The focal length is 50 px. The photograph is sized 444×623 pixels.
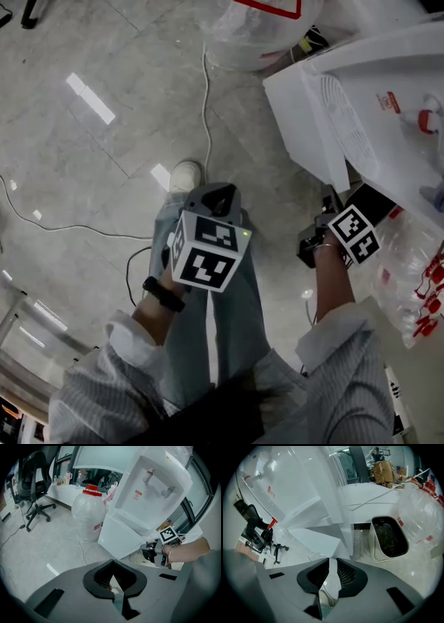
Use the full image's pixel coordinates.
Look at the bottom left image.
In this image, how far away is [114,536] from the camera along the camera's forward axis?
1.258 feet

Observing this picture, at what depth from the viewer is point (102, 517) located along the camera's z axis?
0.401 metres

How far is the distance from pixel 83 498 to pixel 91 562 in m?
0.515

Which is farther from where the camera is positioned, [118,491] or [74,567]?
[74,567]

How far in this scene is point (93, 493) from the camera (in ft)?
0.738

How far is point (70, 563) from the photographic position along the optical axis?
363mm

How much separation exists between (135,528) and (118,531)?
10.8 cm

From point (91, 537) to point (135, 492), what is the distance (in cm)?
49.6

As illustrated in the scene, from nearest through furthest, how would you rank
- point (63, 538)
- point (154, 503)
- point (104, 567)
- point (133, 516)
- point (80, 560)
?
point (104, 567) → point (154, 503) → point (133, 516) → point (80, 560) → point (63, 538)

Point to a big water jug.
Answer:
(89, 517)

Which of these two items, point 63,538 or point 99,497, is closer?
point 99,497

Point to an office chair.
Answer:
(34, 484)

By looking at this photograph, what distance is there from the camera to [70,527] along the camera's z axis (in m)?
0.581

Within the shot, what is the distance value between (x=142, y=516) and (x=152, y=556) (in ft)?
0.707

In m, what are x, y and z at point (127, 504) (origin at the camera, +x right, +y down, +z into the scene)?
(0.086, -0.158, 0.257)

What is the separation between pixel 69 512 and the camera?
721 mm

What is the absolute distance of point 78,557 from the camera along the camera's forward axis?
422mm

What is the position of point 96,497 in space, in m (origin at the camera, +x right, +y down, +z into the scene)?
(-0.094, -0.230, 0.278)

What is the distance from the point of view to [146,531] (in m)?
0.284
